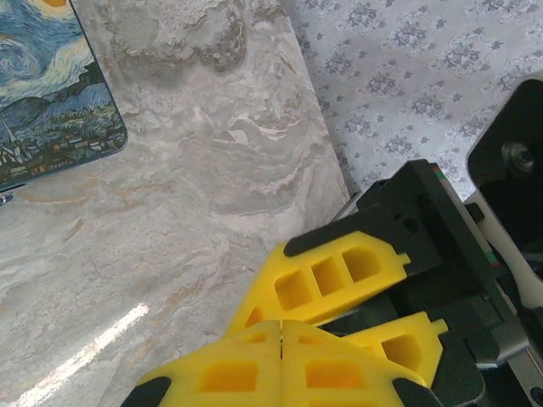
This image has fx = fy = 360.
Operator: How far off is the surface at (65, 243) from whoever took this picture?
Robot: Estimated at 294 mm.
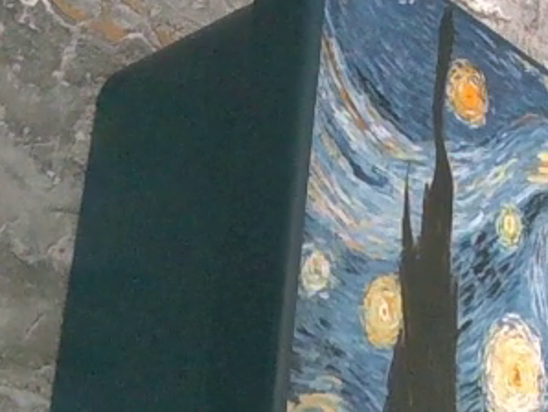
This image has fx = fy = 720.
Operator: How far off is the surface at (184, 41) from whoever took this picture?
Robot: Estimated at 141 mm.
